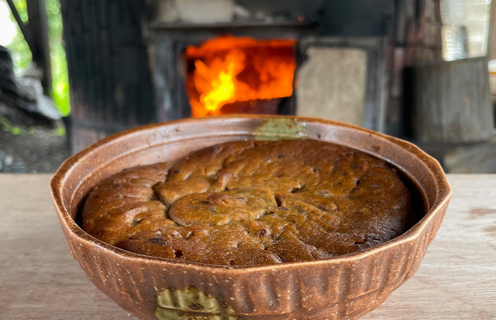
- the baked cake at pixel [251, 204] end-to-end length: 18 centimetres
